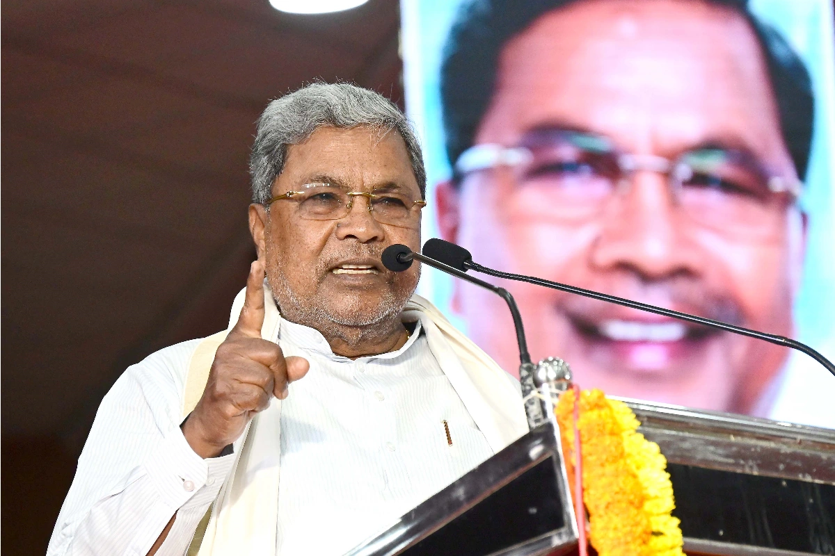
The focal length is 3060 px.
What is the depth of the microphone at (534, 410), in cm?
234.1
